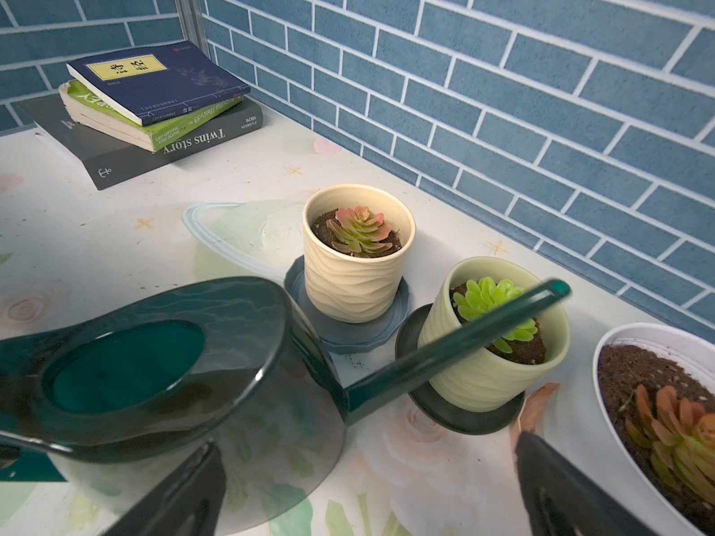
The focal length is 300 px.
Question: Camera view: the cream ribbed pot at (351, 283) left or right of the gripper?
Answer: In the photo, the cream ribbed pot at (351, 283) is found to the left of the gripper.

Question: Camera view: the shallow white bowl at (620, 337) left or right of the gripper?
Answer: The shallow white bowl at (620, 337) is positioned to the gripper's right.

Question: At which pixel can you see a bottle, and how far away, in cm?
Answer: I don't see a bottle.

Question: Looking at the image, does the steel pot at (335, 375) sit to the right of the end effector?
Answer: I can't answer that: there isn't a steel pot in the photo.

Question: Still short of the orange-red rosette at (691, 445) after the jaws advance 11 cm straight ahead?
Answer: no

